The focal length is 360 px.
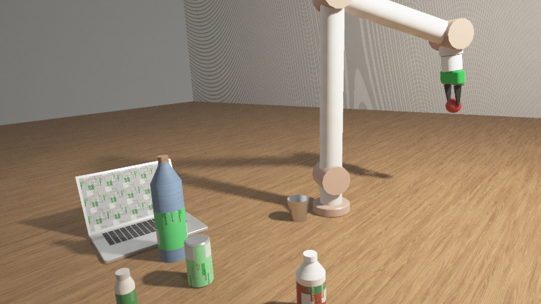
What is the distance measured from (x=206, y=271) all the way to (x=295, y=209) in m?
0.434

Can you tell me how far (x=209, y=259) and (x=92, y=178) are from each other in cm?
62.0

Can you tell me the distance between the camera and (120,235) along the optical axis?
1.237 metres

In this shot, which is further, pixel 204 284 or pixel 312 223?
pixel 312 223

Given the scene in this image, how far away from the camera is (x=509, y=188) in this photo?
1498 millimetres

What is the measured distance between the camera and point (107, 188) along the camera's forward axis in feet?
4.305

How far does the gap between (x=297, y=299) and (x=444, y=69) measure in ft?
3.368

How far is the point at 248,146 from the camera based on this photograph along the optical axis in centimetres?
256.0

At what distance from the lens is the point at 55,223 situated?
139.7 cm

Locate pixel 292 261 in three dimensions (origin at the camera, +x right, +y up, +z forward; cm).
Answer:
(6.2, -31.3, 103.8)

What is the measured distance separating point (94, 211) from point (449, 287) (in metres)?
1.129

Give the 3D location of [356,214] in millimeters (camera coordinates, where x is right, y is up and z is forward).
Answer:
(319, -230, 1325)

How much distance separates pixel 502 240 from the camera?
108.2cm

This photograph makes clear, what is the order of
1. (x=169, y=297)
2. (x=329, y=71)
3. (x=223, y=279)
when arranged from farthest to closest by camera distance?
(x=329, y=71), (x=223, y=279), (x=169, y=297)

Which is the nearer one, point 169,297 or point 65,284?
point 169,297

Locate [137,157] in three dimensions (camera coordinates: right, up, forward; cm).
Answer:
(-87.0, -3.8, 239.1)

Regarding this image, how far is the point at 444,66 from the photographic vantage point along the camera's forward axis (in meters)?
1.335

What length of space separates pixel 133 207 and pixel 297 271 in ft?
2.603

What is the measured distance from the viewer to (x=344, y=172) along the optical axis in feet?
4.229

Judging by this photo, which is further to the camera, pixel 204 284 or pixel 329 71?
pixel 329 71

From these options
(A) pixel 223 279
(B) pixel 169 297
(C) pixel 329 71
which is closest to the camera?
(B) pixel 169 297

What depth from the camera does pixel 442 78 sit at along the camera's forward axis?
1.399 metres

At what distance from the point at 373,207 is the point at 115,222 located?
950mm
